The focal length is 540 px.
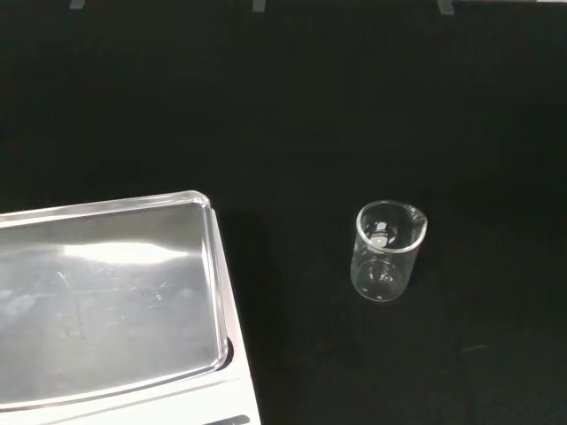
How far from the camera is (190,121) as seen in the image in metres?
0.620

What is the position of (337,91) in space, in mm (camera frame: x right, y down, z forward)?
(63, -149, 659)

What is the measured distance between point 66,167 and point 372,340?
35.9 cm

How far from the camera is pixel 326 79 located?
2.219 feet

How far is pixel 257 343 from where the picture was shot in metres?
0.438

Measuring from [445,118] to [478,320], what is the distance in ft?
0.872

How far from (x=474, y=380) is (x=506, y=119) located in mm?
333

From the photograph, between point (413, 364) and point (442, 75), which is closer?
point (413, 364)

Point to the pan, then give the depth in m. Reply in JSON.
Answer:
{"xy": [105, 297], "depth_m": 0.386}

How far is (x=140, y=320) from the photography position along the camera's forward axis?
37.4 cm

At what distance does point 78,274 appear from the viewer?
39.8 centimetres

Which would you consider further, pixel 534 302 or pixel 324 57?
pixel 324 57

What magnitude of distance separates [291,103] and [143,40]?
23.4 cm

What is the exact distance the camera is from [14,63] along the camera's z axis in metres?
0.689

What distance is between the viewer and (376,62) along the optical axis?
0.700 metres

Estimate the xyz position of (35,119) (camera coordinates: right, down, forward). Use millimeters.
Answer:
(-283, -106, 619)

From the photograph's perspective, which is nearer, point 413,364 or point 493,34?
point 413,364

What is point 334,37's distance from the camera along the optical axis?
736 millimetres
